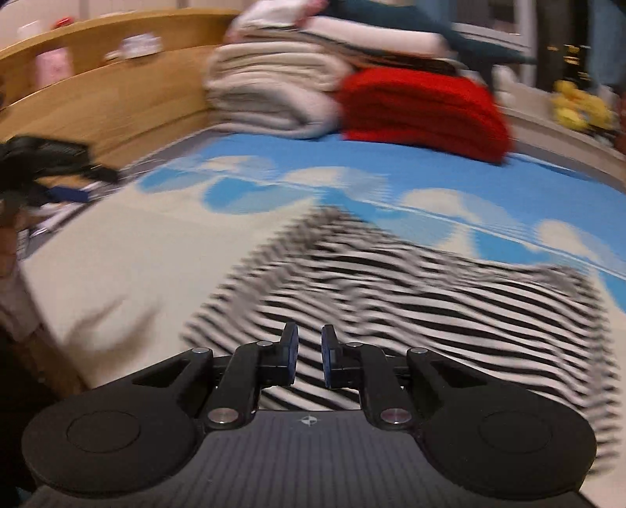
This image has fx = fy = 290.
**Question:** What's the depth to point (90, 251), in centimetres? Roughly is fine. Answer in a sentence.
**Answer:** It's about 50 cm away.

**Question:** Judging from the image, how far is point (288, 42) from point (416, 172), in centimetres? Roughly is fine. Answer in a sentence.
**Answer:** The distance is about 70 cm.

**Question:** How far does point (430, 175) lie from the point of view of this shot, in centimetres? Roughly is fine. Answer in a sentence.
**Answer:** The depth is 69 cm.

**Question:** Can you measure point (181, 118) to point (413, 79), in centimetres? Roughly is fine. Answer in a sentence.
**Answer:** I get 93 cm.

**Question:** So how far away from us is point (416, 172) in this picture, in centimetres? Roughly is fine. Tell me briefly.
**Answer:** Looks like 71 cm.

